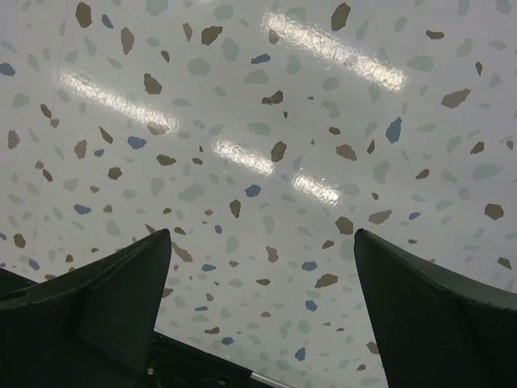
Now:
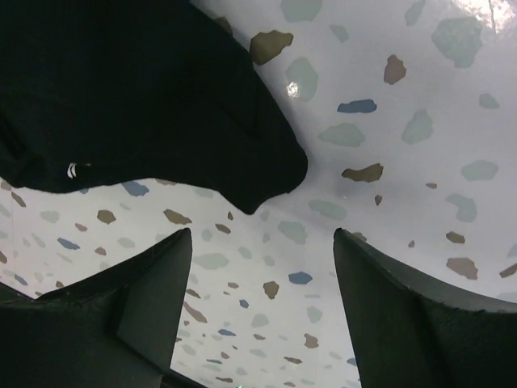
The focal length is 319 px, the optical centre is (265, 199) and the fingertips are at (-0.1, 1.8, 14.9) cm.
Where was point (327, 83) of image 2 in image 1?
[243, 49]
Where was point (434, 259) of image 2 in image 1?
[328, 150]
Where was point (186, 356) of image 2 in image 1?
[177, 312]
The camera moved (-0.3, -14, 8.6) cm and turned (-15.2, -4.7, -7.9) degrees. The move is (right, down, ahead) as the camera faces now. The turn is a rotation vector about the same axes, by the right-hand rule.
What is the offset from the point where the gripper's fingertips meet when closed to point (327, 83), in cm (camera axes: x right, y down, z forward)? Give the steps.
In image 1: (243, 49)
Lens distortion: small
Without the rotation = (243, 49) rotated by (15.2, 4.7, 7.9) degrees = (299, -72)
Disparity in y = -72 - 83 = -155 px
Pixels from centre = -72 - 199 = -271 px
Depth = (focal length * move down - pixels from centre * move ahead) / disparity = (319 * (-14) - (-271) * 8.6) / (-155) = (-4466 - (-2330.6)) / (-155) = -2135.4 / (-155) = 13.8 cm
Right of the camera = (x - centre x) * depth / focal length = (327 - 265) * 13.8 / 319 = 2.7 cm
Down from the camera = (y - centre y) * depth / focal length = (83 - 199) * 13.8 / 319 = -5.0 cm
From the fingertips = (right, down, depth) - fingertips = (2.7, -5.0, 13.8) - (-0.1, 1.8, 14.9) = (2.8, -6.8, -1.1) cm
Is that point where the fingertips would close? no
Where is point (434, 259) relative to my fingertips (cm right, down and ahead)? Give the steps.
In image 1: (328, 150)
Lens distortion: small
Without the rotation = (328, 150) rotated by (15.2, 4.7, 7.9) degrees = (375, 68)
Disparity in y = 68 - 259 = -191 px
Pixels from centre = 68 - 199 = -131 px
Depth = (focal length * move down - pixels from centre * move ahead) / disparity = (319 * (-14) - (-131) * 8.6) / (-191) = (-4466 - (-1126.6)) / (-191) = -3339.4 / (-191) = 17.5 cm
Right of the camera: about 9.4 cm
Down from the camera: about 3.4 cm
From the fingertips = (right, down, depth) - fingertips = (9.4, 3.4, 17.5) - (-0.1, 1.8, 14.9) = (9.5, 1.6, 2.6) cm
Is that point where the fingertips would close? no
